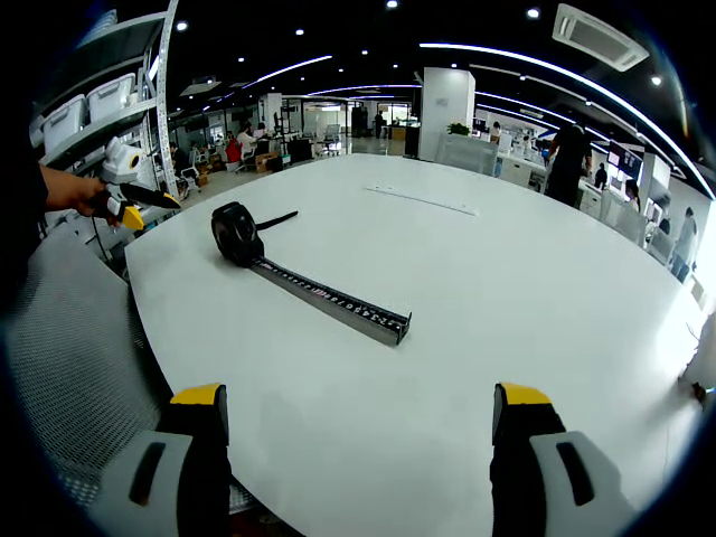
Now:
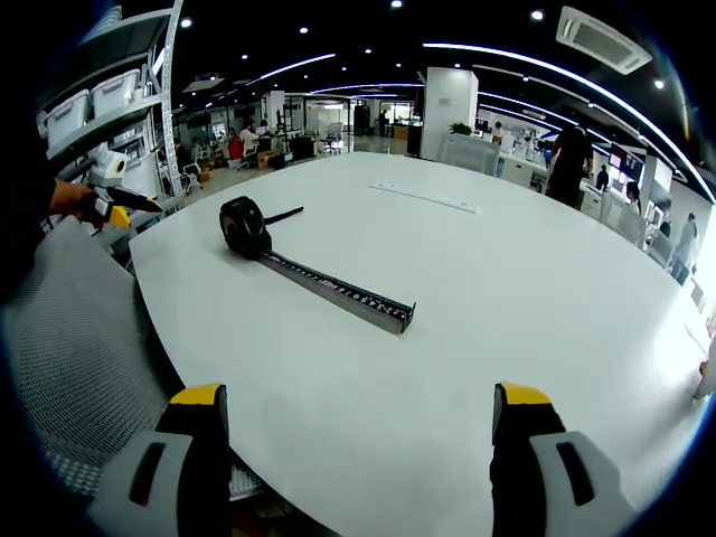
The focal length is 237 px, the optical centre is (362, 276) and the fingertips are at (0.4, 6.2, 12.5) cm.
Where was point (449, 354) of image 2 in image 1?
[446, 364]
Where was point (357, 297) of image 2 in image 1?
[350, 306]
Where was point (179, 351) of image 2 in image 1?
[171, 362]
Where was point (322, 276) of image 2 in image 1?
[315, 285]
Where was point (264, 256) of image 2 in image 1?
[256, 264]
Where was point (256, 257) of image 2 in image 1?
[248, 265]
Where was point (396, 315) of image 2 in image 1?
[391, 326]
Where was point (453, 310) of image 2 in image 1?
[451, 318]
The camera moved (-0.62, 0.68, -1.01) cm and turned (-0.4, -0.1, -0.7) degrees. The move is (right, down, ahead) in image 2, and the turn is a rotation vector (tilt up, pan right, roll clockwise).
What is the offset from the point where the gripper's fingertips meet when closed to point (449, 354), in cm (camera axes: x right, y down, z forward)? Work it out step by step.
Same point in image 1: (446, 364)
Lens distortion: too large to triangulate
Depth by eye ≈ 20.6 cm
Right of the camera ≈ 8.3 cm
Down from the camera ≈ 7.4 cm
Offset = (right, down, depth) − fingertips = (8.3, 7.4, 20.6) − (0.4, 6.2, 12.5) = (7.9, 1.2, 8.1) cm
Between the fingers? no
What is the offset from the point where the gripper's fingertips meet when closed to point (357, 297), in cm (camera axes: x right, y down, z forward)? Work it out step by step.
Same point in image 1: (350, 306)
Lens distortion: small
Corrected for the turn = (350, 306) rotated by (0.4, 0.1, 0.7) degrees = (350, 304)
Parallax in x = 350 − 357 = -7 px, too small to triangulate
Depth by eye ≈ 25.1 cm
Right of the camera = (x − centre x) × depth / focal length = (357 − 362) × 25.1 / 237 = -0.5 cm
Down from the camera = (y − centre y) × depth / focal length = (297 − 276) × 25.1 / 237 = 2.2 cm
Offset = (right, down, depth) − fingertips = (-0.5, 2.2, 25.1) − (0.4, 6.2, 12.5) = (-0.9, -4.0, 12.6) cm
Between the fingers? no
